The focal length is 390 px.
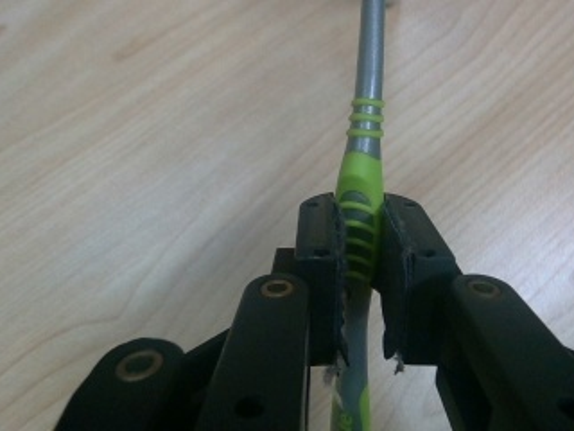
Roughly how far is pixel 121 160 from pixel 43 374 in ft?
0.334

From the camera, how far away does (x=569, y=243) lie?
0.545 feet

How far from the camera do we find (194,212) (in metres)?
0.186

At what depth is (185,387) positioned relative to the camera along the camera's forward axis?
62 millimetres

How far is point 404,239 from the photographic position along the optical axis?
0.081 m

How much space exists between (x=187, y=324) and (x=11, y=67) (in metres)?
0.161

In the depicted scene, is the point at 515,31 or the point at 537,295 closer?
the point at 537,295

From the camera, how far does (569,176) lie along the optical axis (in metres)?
0.171

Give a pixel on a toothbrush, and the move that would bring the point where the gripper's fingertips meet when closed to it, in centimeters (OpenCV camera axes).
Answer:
[366, 162], offset (0.0, -2.0, -1.3)

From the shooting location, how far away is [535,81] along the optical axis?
7.11 inches

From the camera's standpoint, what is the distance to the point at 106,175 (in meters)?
0.194

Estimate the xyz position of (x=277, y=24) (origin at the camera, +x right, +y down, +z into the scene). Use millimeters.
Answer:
(-5, -98, 200)

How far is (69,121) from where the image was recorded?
0.660ft

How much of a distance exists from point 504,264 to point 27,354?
21.8cm

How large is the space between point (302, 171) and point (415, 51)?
3.31 inches

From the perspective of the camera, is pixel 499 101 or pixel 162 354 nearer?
pixel 162 354

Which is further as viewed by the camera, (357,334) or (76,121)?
(76,121)

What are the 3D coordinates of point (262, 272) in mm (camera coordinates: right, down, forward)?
(-11, 26, 178)
